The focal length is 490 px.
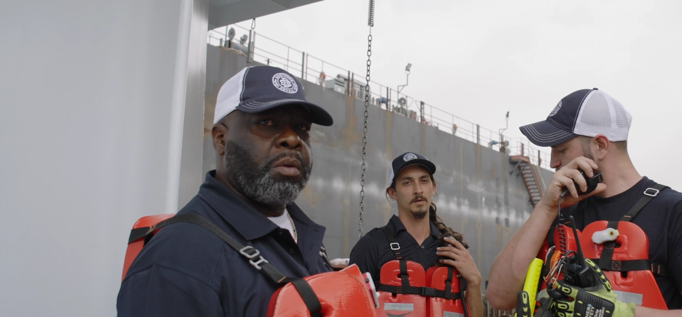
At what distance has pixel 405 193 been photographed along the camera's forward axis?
11.5ft

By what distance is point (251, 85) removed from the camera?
5.11ft

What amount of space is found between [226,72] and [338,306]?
467 inches

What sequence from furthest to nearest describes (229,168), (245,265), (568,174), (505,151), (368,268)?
(505,151), (368,268), (568,174), (229,168), (245,265)

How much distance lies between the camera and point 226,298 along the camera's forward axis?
4.04ft

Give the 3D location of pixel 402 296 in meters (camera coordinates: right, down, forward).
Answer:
(0.39, 0.88, 3.12)

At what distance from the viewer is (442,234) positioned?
3414 mm

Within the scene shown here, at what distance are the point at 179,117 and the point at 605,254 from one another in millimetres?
2060

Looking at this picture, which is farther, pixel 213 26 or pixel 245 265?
pixel 213 26

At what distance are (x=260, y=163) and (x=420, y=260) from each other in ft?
6.69

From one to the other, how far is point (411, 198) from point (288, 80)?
203cm

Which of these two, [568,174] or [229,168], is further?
[568,174]

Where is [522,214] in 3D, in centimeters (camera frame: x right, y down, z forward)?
(812, 252, 2180)

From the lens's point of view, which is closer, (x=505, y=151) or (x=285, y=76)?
(x=285, y=76)

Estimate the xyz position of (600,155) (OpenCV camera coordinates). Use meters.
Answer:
(1.08, -0.01, 2.03)

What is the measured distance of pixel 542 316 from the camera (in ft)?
5.35

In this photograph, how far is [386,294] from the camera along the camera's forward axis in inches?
123

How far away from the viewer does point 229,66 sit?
1244cm

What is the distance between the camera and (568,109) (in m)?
2.12

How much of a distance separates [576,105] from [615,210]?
468mm

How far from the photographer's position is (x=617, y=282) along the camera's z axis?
1.79m

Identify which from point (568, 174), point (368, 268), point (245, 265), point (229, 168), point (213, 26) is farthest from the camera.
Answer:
point (213, 26)

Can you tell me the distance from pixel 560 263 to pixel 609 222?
0.92ft
